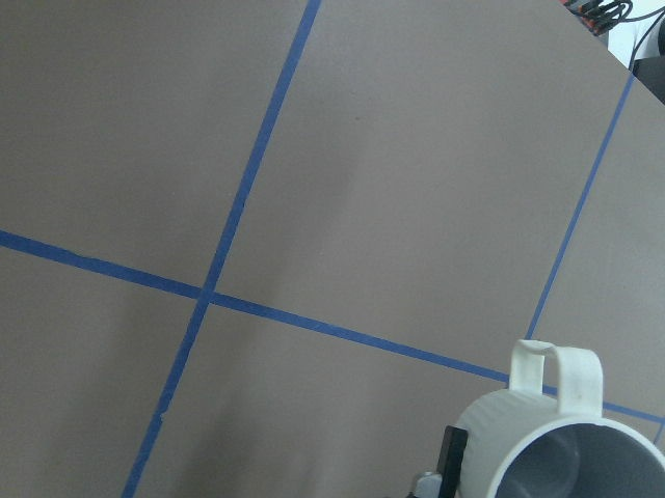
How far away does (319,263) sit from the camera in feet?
1.416

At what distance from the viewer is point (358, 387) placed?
0.476 m

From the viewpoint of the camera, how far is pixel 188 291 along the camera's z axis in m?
0.381

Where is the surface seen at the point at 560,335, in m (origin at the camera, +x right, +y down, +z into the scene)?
(0.288, 0.106, 0.612)

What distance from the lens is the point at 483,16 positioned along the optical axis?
46.5cm

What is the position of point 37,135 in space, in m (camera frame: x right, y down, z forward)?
(-0.194, -0.077, 0.316)

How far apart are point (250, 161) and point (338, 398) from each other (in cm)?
24.0

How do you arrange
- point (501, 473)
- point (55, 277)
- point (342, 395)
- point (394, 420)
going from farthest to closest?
point (394, 420) > point (342, 395) > point (55, 277) > point (501, 473)

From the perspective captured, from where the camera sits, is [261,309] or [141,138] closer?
[141,138]

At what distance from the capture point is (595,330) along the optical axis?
2.120 ft

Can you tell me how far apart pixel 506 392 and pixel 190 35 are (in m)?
0.315

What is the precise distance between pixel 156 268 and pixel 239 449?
0.594ft

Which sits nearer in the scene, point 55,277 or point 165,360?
point 55,277

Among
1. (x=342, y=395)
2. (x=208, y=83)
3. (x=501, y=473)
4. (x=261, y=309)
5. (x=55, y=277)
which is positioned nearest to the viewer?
(x=501, y=473)

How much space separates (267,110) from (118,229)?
0.146m

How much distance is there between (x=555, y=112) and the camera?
0.535 metres

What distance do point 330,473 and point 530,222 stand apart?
34.7cm

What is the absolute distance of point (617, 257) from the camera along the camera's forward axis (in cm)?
64.0

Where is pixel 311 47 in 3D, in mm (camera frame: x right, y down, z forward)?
(-18, -166, 392)

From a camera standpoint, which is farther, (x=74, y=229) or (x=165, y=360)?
(x=165, y=360)

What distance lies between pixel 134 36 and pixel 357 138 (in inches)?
7.52

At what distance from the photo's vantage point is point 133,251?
0.357 meters

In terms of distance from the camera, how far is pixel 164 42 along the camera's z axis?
341 millimetres
